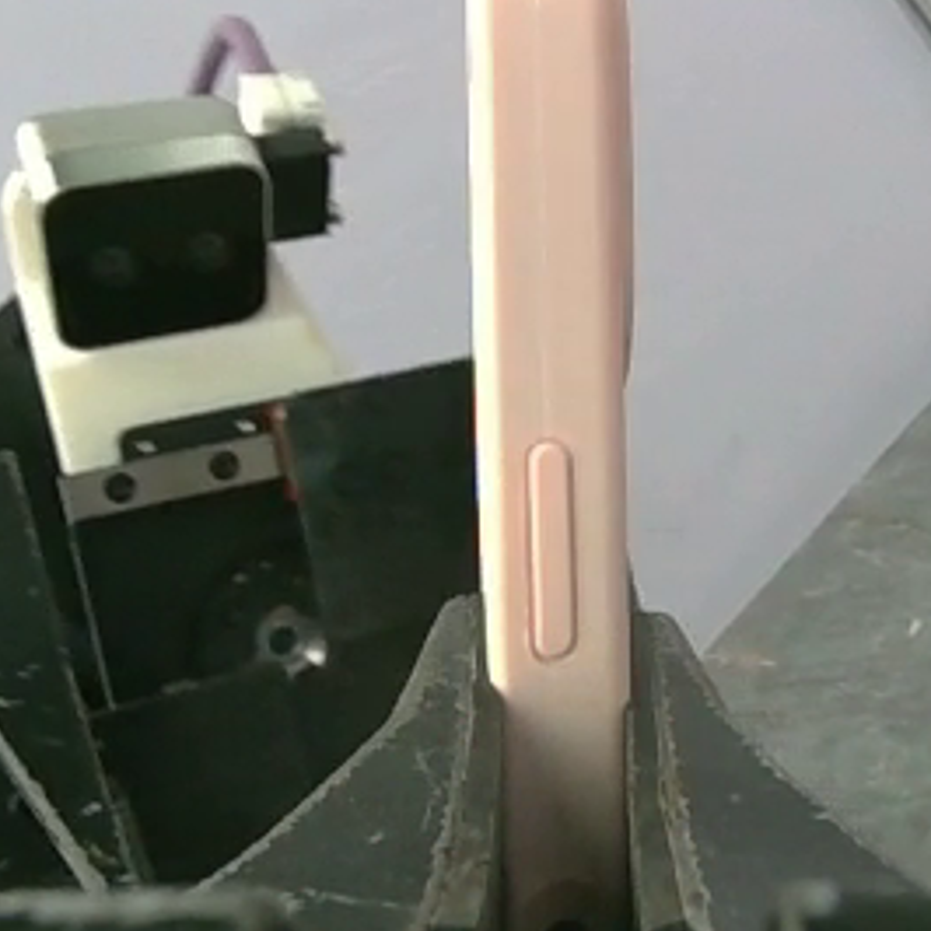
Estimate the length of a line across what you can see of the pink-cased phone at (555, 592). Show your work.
True size ~ 1.2 cm
Edges: (486, 594), (629, 591)
Size in pixels = sqrt((629 - 486)**2 + (594 - 591)**2) = 143 px
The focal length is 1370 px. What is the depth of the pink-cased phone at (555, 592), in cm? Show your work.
Distance = focal length * true size / size in pixels = 1370 * 1.2 / 143 = 11.5 cm
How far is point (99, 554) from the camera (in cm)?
26.2
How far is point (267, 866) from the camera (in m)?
0.082
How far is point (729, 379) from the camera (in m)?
0.853
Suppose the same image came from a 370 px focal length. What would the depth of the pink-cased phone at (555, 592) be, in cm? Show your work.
Distance = focal length * true size / size in pixels = 370 * 1.2 / 143 = 3.1 cm
